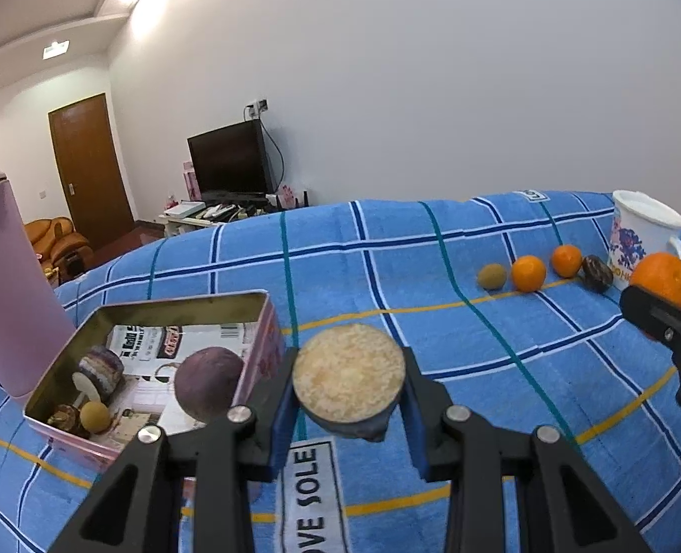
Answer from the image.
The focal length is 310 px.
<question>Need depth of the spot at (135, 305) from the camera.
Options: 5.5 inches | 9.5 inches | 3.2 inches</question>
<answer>9.5 inches</answer>
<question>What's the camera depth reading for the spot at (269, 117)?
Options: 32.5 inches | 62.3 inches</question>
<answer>62.3 inches</answer>
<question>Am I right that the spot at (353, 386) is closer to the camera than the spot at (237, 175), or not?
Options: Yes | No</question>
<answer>Yes</answer>
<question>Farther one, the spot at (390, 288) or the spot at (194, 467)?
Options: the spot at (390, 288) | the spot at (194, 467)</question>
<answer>the spot at (390, 288)</answer>
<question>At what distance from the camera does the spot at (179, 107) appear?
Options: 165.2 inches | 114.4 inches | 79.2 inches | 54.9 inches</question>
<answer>79.2 inches</answer>
